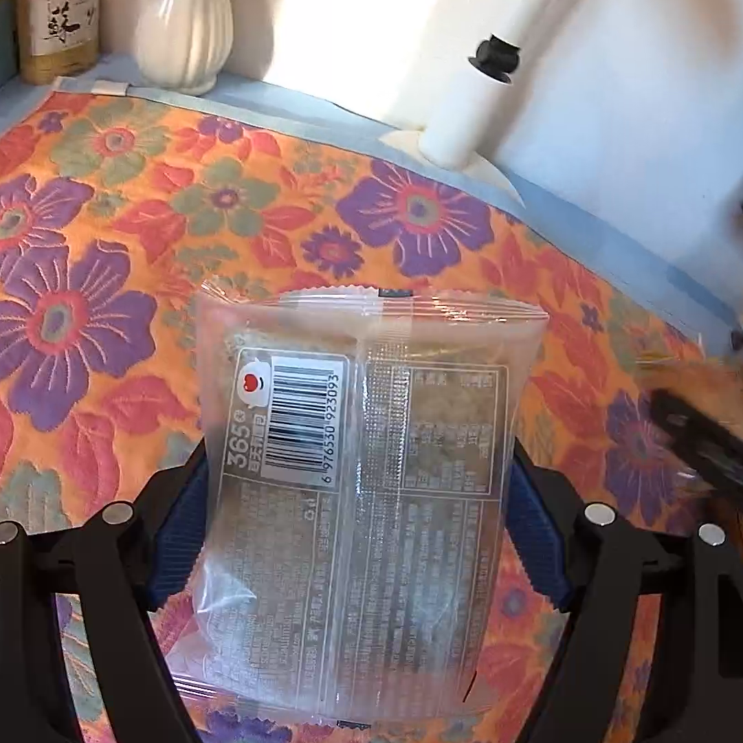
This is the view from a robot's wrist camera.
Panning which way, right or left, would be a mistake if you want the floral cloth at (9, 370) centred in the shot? right
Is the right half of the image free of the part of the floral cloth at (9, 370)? yes
